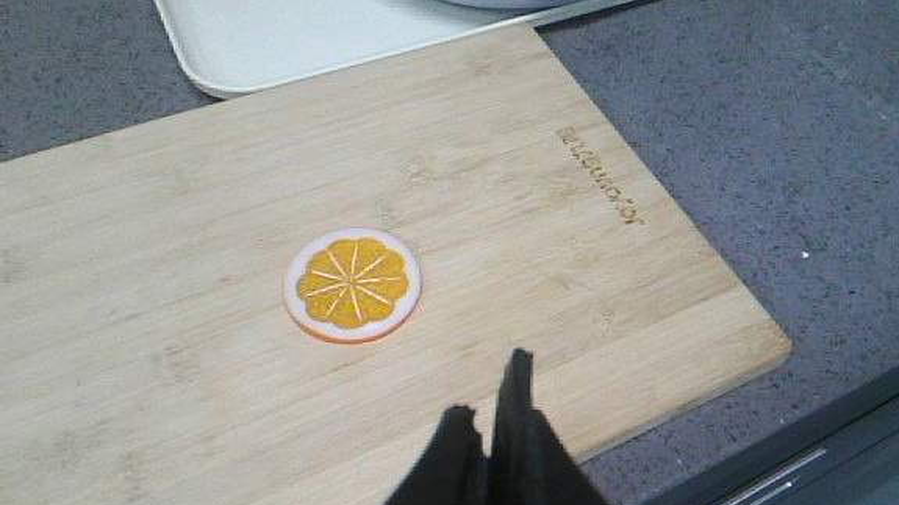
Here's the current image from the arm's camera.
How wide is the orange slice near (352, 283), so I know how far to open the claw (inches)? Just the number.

2.2

